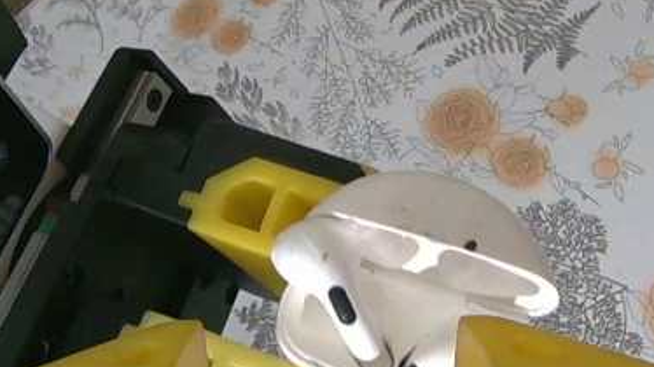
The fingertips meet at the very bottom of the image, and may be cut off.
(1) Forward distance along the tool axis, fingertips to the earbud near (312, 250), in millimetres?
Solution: Around 25 millimetres.
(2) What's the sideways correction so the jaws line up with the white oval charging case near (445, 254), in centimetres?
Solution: Right by 2.0 centimetres.
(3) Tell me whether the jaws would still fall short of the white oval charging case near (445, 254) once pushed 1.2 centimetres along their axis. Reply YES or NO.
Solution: YES.
